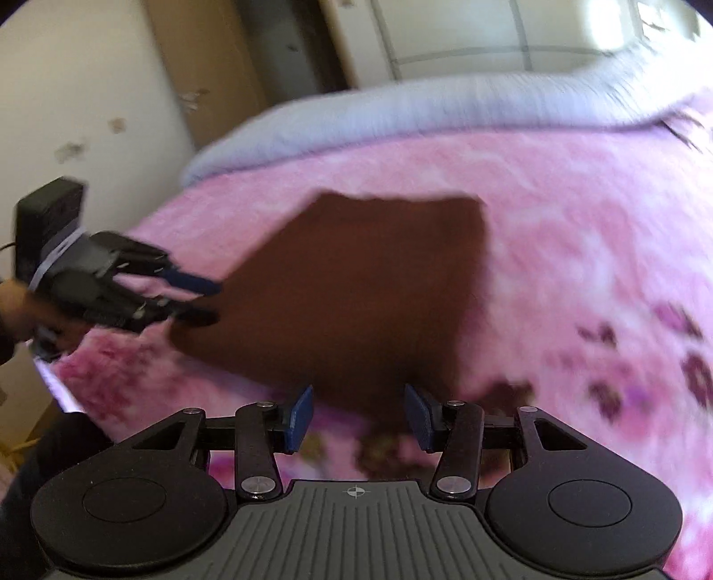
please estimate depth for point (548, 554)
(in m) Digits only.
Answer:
0.034
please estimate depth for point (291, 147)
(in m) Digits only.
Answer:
0.848
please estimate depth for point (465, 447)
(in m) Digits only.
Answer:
0.070
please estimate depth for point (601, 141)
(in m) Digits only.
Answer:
0.476
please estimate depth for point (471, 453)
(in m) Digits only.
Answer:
0.067
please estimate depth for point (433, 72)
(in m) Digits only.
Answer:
1.495
